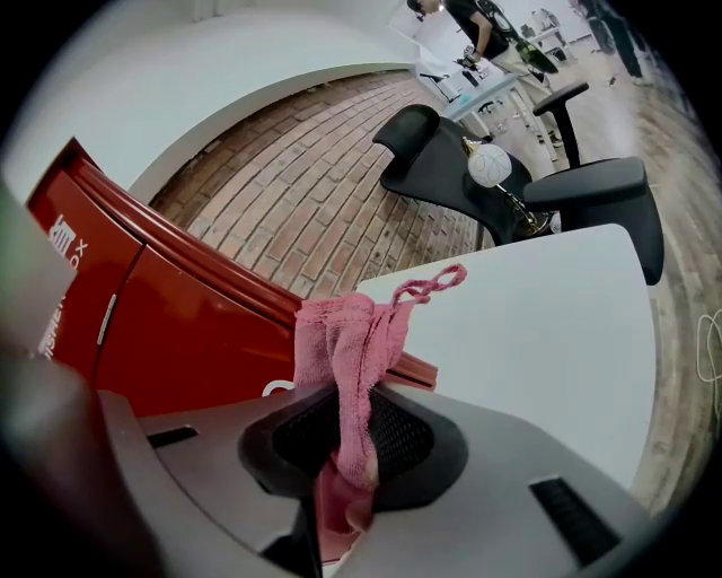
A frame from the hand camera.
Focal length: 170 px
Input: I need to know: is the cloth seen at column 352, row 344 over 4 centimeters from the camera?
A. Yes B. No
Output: A
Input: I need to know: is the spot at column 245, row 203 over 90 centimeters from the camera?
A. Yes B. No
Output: B
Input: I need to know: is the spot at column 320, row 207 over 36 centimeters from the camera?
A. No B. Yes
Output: B
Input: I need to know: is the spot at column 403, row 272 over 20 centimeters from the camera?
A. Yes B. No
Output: A
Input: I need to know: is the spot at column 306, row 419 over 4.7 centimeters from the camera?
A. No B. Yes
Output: B
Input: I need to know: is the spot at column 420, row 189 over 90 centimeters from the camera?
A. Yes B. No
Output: B
